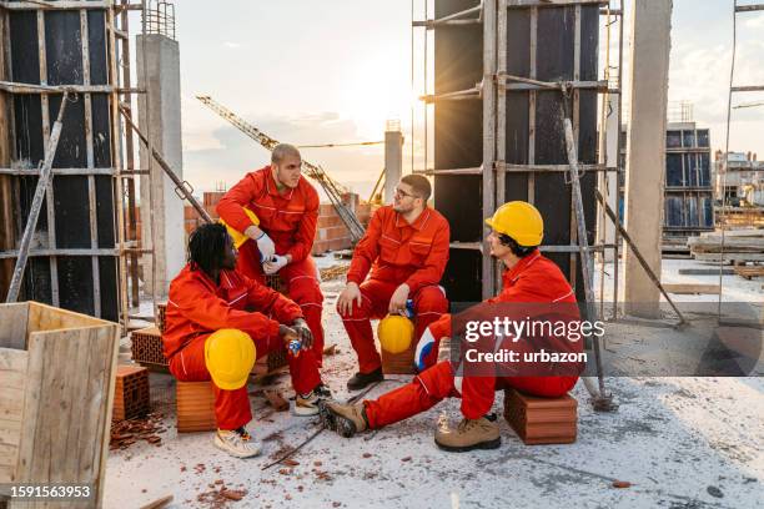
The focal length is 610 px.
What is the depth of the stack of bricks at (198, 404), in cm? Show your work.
Edges: (195, 381), (195, 432)
True size ~ 33.3 cm
Size in the image = 432 - 381 = 51 px
Distance = focal length * true size / size in the image = 610 * 33.3 / 51 = 398.3 cm
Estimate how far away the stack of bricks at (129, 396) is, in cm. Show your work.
Edges: (133, 364), (131, 419)
True size ~ 38.4 cm
Size in the image = sqrt((133 - 131)**2 + (419 - 364)**2) = 55 px
Distance = focal length * true size / size in the image = 610 * 38.4 / 55 = 425.9 cm
